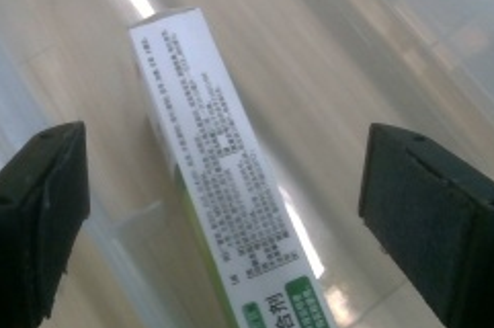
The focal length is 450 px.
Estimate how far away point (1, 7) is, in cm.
26.4
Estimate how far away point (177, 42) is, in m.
0.15
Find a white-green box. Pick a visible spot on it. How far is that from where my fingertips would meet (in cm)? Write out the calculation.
Where the fingertips would meet: at (218, 146), depth ≈ 11.2 cm
White-green box: at (269, 288), depth ≈ 12.9 cm
Forward = object depth - fingertip depth = 12.9 - 11.2 = 1.7 cm
Right of the fingertips ≈ 1.6 cm
Down from the fingertips ≈ 4.2 cm
Distance = √(forward² + right² + down²) = √(1.7² + 1.6² + 4.2²) = 4.8 cm
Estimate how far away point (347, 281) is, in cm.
22.4
